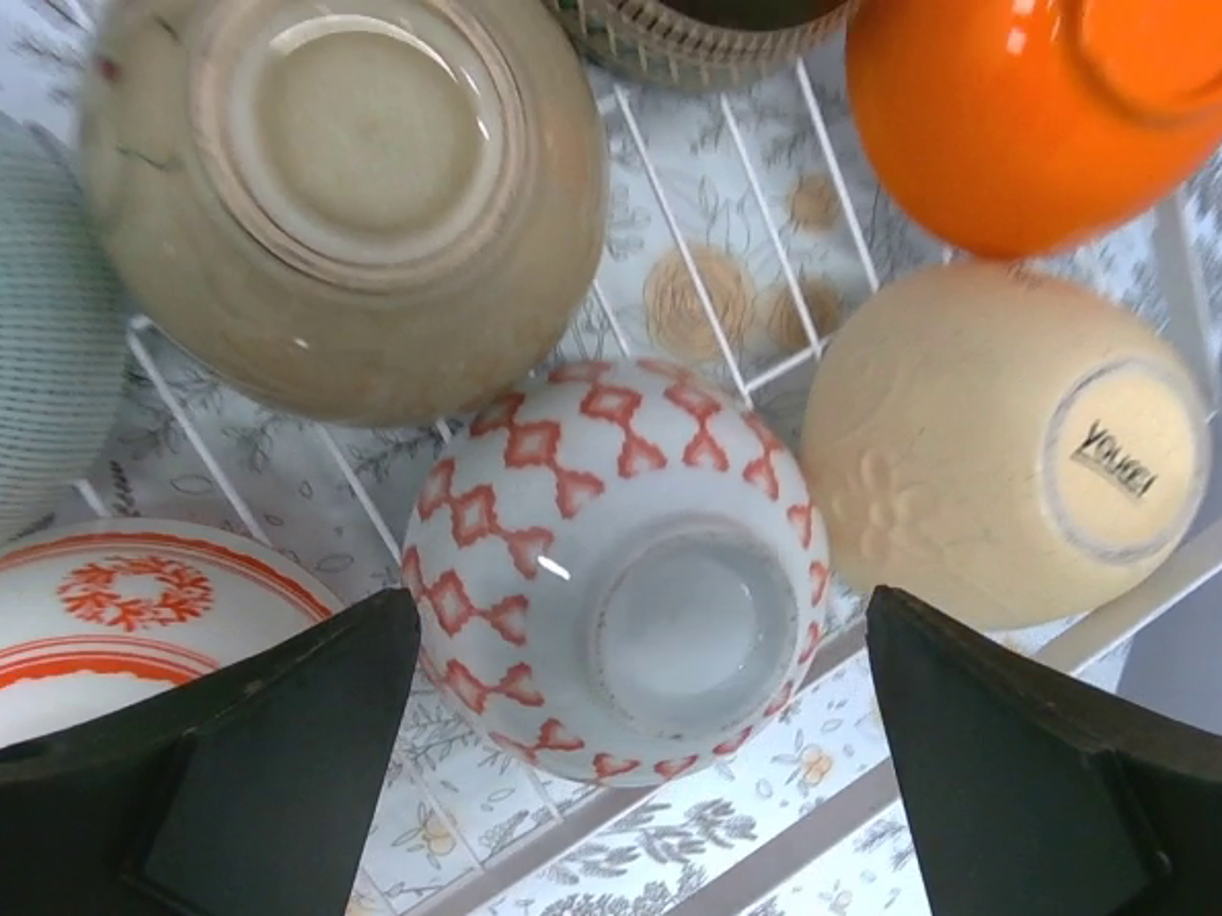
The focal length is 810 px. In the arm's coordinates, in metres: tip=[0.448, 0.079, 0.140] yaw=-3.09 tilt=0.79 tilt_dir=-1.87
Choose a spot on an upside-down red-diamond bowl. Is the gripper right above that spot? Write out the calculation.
Upside-down red-diamond bowl: at (608, 578)
Spot straight below the gripper: (615, 585)
Offset right in the picture ≈ -0.002 m
Offset up in the picture ≈ 0.002 m
Picture right, in the arm's axes = (cos(yaw), sin(yaw)) = (cos(-3.09), sin(-3.09)) = (-0.999, -0.052)
Picture up, in the arm's axes = (-sin(yaw), cos(yaw)) = (0.052, -0.999)
Move = offset right · picture right + offset up · picture up = -0.002 · (-0.999, -0.052) + 0.002 · (0.052, -0.999) = (0.002, -0.002) m
Goal = tip + move = (0.448, 0.079) + (0.002, -0.002) = (0.450, 0.077) m
Length of the move = √(0.002² + (-0.002)²) = 0.003 m
Lined up (within 0.02 m)? 0.003 < 0.02, so yes
